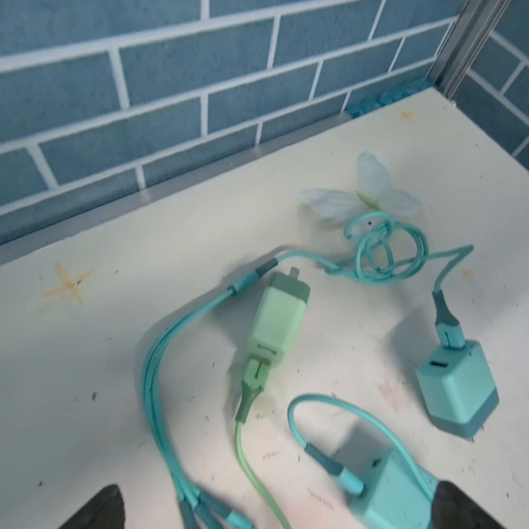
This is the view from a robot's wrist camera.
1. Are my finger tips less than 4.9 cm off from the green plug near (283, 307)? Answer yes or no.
No.
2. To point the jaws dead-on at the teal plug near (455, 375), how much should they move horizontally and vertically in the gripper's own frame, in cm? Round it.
In the gripper's own frame, pointing the fingers straight at the teal plug near (455, 375) calls for a shift of 11 cm right and 3 cm down.
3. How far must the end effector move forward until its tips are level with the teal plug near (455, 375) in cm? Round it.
Around 9 cm forward.
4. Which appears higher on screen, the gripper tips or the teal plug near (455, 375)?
The teal plug near (455, 375) is higher in the image.
